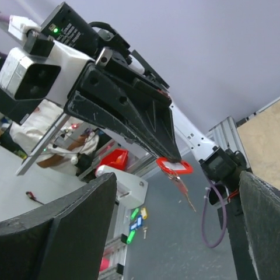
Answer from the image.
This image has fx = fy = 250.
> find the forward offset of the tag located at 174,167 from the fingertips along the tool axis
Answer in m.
0.065
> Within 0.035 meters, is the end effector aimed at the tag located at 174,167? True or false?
false
